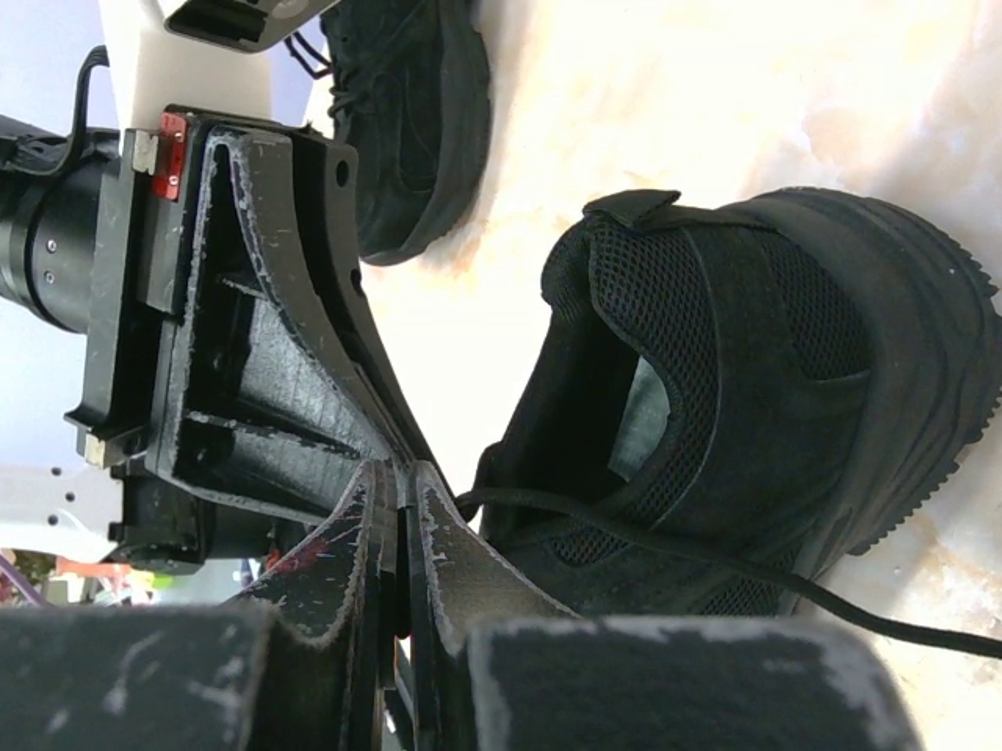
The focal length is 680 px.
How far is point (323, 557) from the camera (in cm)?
8.9
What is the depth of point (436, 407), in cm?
41.9
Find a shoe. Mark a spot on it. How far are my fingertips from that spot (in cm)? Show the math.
Where the fingertips would meet: at (401, 473), depth ≈ 14.9 cm
Shoe: at (767, 379), depth ≈ 15.3 cm
Ahead = object depth - fingertip depth = 15.3 - 14.9 = 0.4 cm
Right of the fingertips ≈ 8.3 cm
Down from the fingertips ≈ -2.1 cm
Total distance = √(ahead² + right² + down²) = √(0.4² + 8.3² + (-2.1)²) = 8.6 cm
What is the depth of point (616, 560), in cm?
17.4
